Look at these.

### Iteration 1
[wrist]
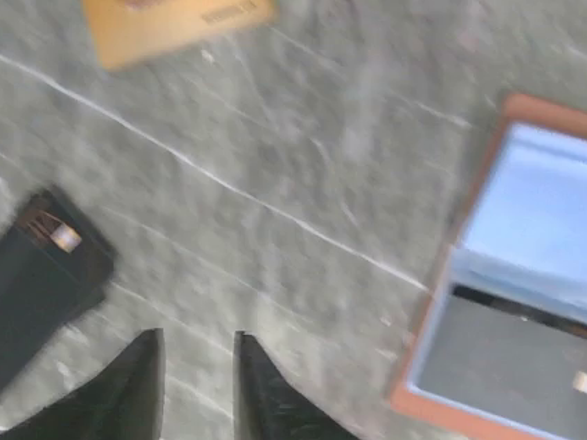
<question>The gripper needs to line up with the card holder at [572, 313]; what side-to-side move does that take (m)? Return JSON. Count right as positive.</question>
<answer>{"right_m": 0.167}</answer>
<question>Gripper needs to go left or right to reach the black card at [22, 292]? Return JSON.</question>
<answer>{"estimate": "left"}</answer>

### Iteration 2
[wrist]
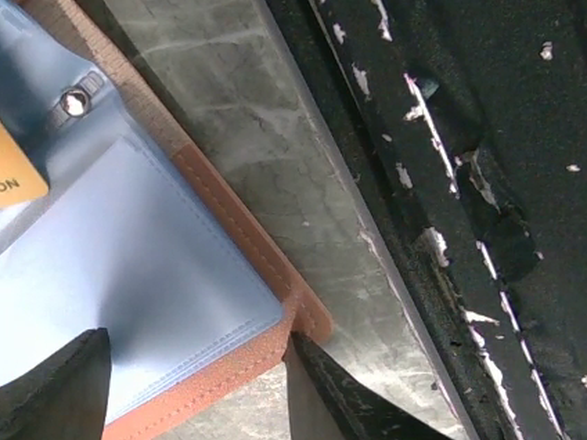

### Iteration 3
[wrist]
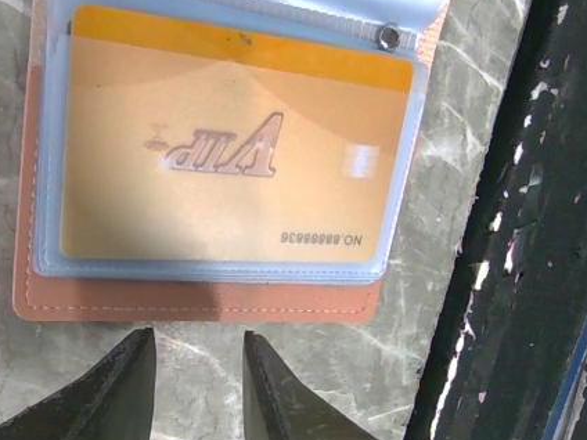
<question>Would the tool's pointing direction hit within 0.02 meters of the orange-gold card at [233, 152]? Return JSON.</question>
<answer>{"estimate": false}</answer>
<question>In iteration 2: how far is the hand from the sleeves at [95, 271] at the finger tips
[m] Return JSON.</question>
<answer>{"estimate_m": 0.031}</answer>
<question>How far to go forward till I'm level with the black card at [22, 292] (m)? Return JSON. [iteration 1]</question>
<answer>{"estimate_m": 0.108}</answer>
